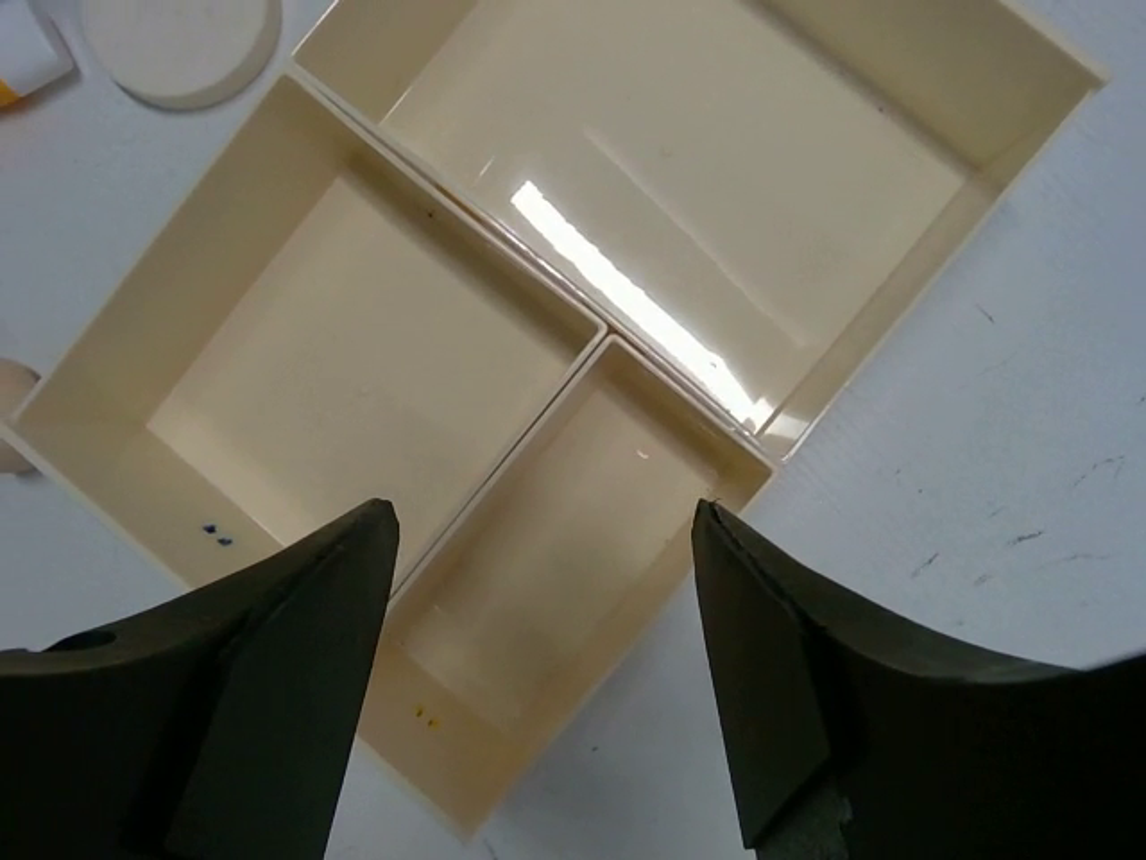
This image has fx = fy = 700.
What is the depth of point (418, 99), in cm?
30.8
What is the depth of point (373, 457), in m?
0.309
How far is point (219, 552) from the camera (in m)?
0.273
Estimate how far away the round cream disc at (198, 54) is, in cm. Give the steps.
True span: about 8.1 cm
Edges: (95, 54), (271, 54)
Span in the image = 271 - 95 = 176 px
Depth = focal length * true span / span in the image = 700 * 8.1 / 176 = 32.2 cm
